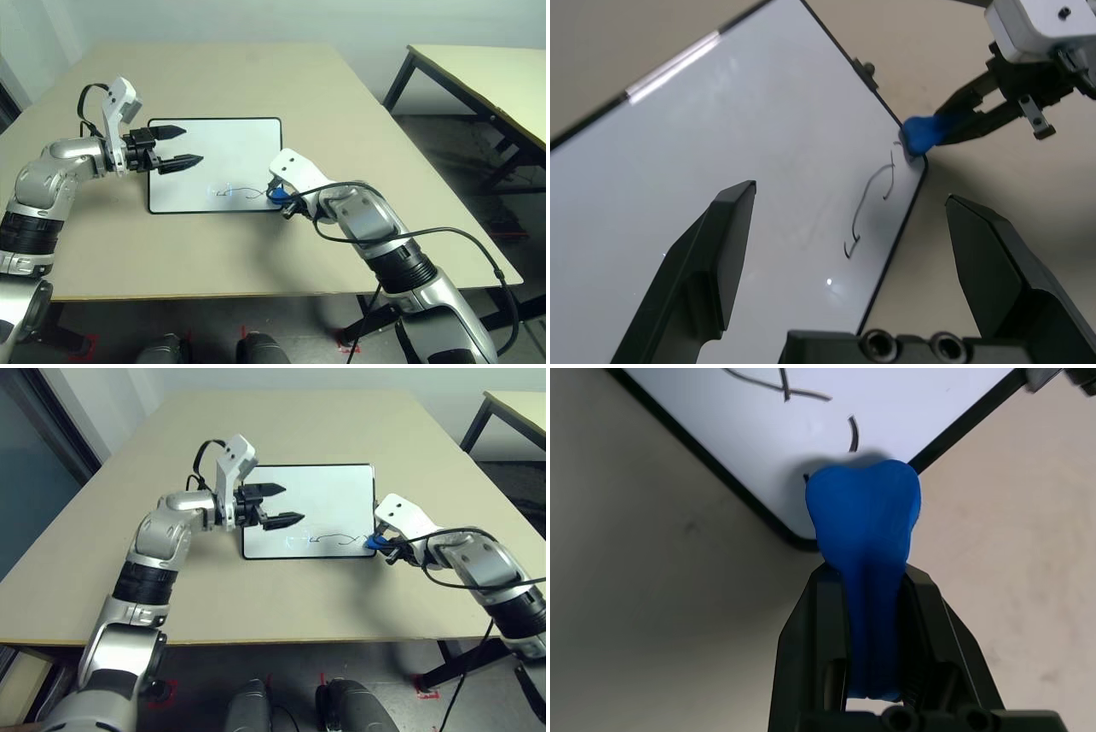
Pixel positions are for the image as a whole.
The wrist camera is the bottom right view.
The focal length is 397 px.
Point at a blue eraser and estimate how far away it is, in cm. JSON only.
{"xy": [866, 533], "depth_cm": 12.1}
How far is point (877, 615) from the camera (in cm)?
11.6
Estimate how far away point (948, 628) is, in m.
0.10
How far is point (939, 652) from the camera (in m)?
0.09
